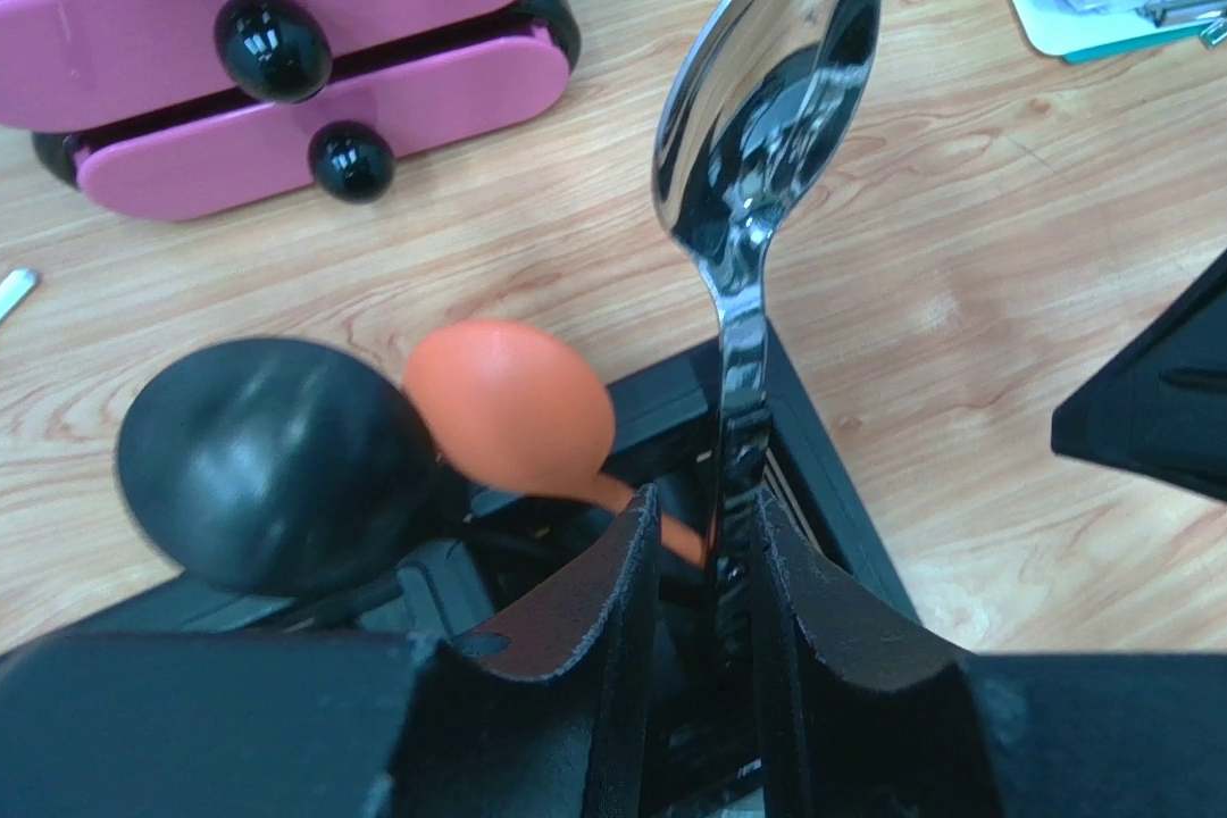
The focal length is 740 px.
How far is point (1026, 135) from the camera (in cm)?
34.6
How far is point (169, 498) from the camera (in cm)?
12.7
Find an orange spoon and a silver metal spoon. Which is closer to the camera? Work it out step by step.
Orange spoon: at (509, 393), depth ≈ 14.1 cm
Silver metal spoon: at (776, 66), depth ≈ 11.7 cm
Comparison: 11.7 < 14.1
Closer to the camera: silver metal spoon
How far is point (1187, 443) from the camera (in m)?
0.160
